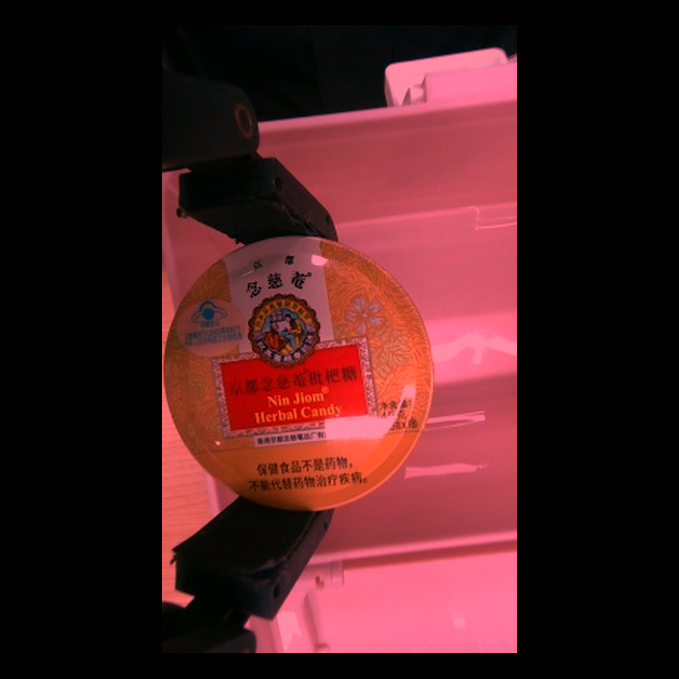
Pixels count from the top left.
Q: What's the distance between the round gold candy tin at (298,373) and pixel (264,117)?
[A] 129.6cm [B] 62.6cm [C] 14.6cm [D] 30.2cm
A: [D]
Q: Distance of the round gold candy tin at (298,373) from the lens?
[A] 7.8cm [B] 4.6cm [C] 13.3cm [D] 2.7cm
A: [A]
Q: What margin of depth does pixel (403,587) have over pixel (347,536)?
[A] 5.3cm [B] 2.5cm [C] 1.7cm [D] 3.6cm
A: [D]
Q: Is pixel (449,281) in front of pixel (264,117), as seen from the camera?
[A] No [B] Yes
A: [B]
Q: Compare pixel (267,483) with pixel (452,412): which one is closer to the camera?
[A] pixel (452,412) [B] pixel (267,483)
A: [B]
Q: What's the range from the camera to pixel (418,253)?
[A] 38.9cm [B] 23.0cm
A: [B]
